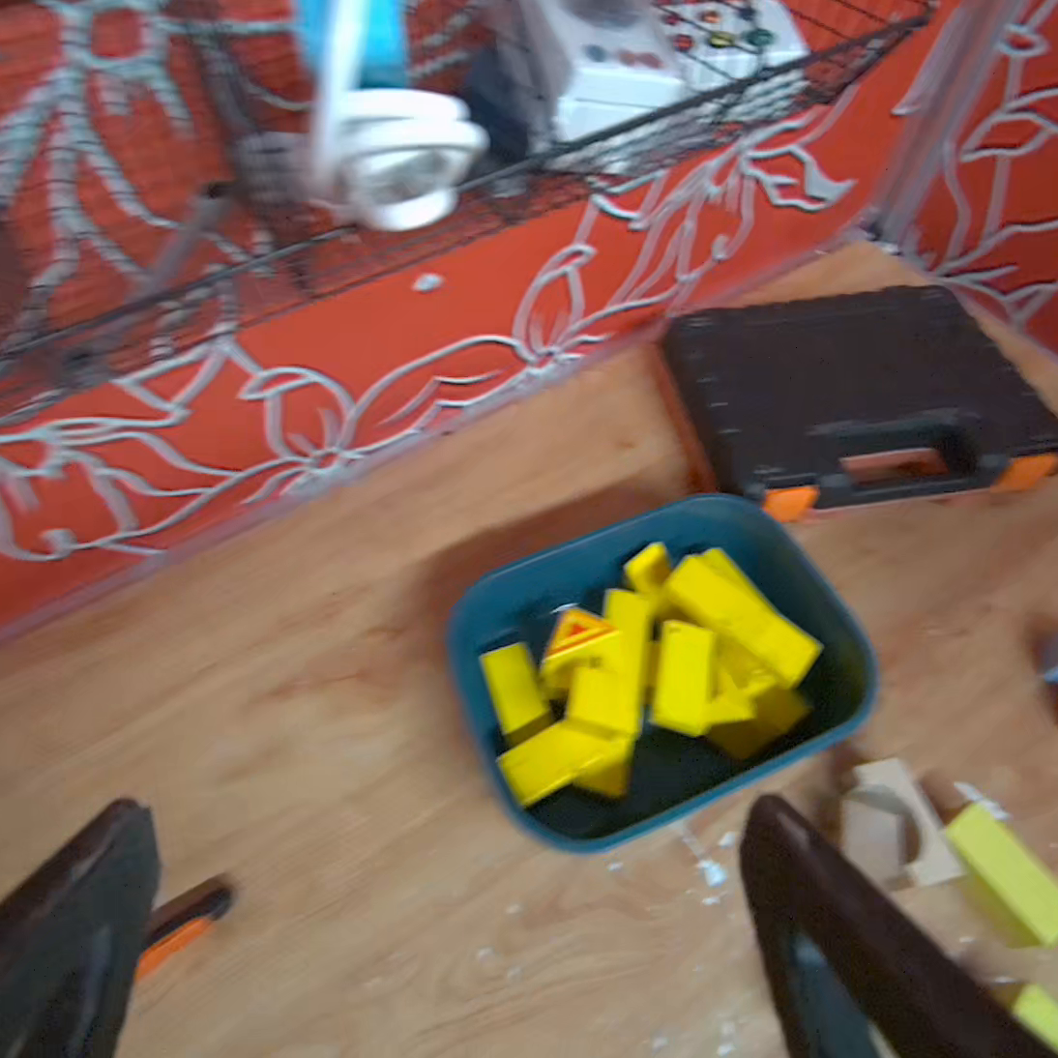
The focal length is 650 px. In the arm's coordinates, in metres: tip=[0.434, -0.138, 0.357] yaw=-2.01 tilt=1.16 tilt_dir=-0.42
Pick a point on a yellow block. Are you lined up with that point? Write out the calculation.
Yellow block: pixel (1010, 884)
Going straight down, the gripper lands at: (479, 980)
Error right in the picture ≈ 0.284 m
Error up in the picture ≈ 0.034 m
Picture right, in the arm's axes = (cos(yaw), sin(yaw)) = (cos(-2.01), sin(-2.01)) = (-0.425, -0.905)
Picture up, in the arm's axes = (-sin(yaw), cos(yaw)) = (0.905, -0.425)
Move = error right × picture right + error up × picture up = 0.284 × (-0.425, -0.905) + 0.034 × (0.905, -0.425) = (-0.090, -0.271) m
New position = tip + move = (0.434, -0.138) + (-0.090, -0.271) = (0.344, -0.409) m
Length of the move = √((-0.090)² + (-0.271)²) = 0.286 m
Lined up (within 0.02 m)? 0.286 ≥ 0.02, so no
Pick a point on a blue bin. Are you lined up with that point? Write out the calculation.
Blue bin: pixel (688, 772)
Going straight down, the gripper lands at: (479, 980)
Error right in the picture ≈ 0.137 m
Error up in the picture ≈ 0.099 m
Picture right, in the arm's axes = (cos(yaw), sin(yaw)) = (cos(-2.01), sin(-2.01)) = (-0.425, -0.905)
Picture up, in the arm's axes = (-sin(yaw), cos(yaw)) = (0.905, -0.425)
Move = error right × picture right + error up × picture up = 0.137 × (-0.425, -0.905) + 0.099 × (0.905, -0.425) = (0.031, -0.166) m
New position = tip + move = (0.434, -0.138) + (0.031, -0.166) = (0.465, -0.304) m
Length of the move = √(0.031² + (-0.166)²) = 0.169 m
Lined up (within 0.02 m)? 0.169 ≥ 0.02, so no
